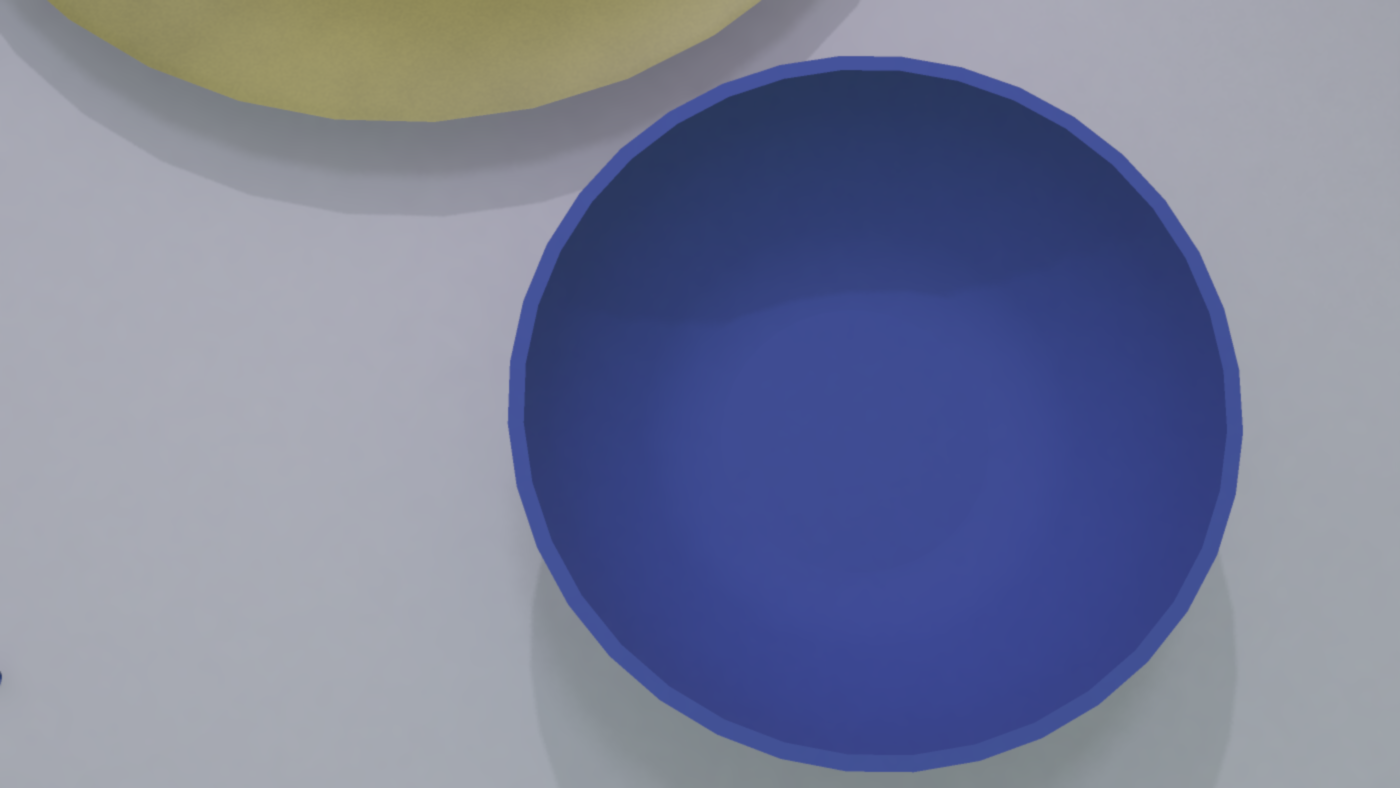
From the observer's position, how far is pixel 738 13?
1.203ft

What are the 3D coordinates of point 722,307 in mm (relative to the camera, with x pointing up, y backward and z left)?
(18, -363, -5)

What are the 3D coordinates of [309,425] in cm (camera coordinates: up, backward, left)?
(-0.7, -36.4, 8.3)

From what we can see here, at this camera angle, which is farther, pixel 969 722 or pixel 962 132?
pixel 962 132

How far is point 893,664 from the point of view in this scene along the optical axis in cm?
33.9

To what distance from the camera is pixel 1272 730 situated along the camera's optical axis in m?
0.351

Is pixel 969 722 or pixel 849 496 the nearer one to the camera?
pixel 969 722

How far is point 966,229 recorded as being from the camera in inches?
14.14

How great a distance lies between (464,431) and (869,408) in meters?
0.086

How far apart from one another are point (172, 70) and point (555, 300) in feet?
0.339

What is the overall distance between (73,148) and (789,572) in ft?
0.601

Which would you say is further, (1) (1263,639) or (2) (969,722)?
(1) (1263,639)

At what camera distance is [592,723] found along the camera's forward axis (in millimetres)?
350

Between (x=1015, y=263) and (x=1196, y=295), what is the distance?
0.043 meters

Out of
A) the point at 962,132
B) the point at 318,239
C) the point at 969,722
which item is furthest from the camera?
the point at 318,239

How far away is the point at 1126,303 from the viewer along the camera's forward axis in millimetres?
344

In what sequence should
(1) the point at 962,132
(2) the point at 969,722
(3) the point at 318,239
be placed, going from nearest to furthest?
(2) the point at 969,722
(1) the point at 962,132
(3) the point at 318,239

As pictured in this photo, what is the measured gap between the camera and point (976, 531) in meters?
0.355

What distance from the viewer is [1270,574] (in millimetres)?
358

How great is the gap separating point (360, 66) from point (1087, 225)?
157 mm

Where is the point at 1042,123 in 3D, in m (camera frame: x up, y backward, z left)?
(0.053, -0.335, -0.067)

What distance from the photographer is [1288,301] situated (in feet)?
1.219

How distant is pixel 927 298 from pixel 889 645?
0.247 feet
